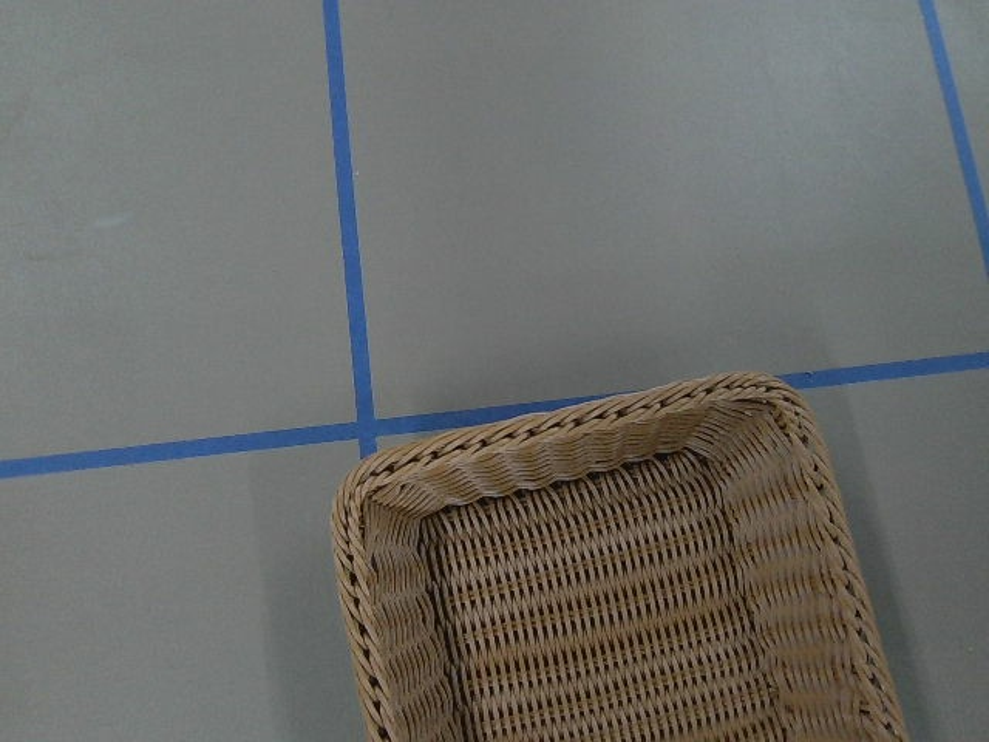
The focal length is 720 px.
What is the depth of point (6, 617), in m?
0.394
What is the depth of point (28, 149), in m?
0.449
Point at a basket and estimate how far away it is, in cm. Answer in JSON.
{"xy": [623, 568], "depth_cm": 39.8}
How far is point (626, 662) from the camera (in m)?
0.388
